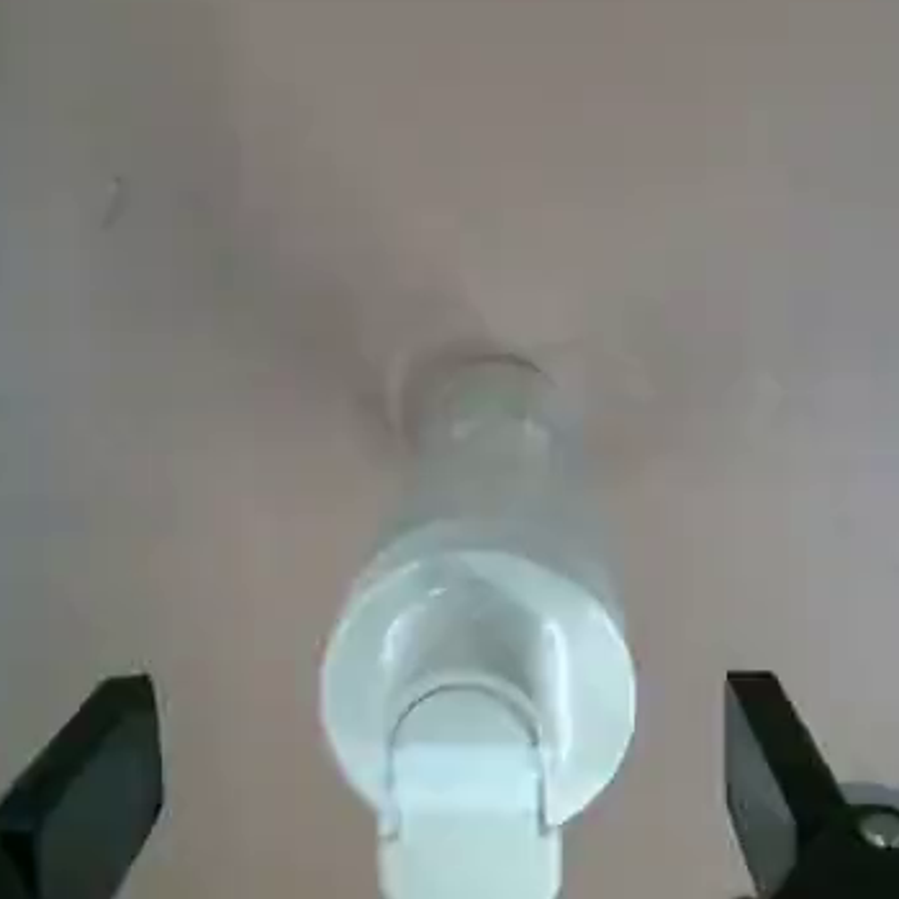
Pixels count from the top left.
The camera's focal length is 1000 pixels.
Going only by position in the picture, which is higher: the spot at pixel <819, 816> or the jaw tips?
The jaw tips.

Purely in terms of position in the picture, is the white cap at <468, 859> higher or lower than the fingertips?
Lower.

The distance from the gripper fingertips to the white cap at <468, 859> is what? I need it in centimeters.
About 2.8 cm.

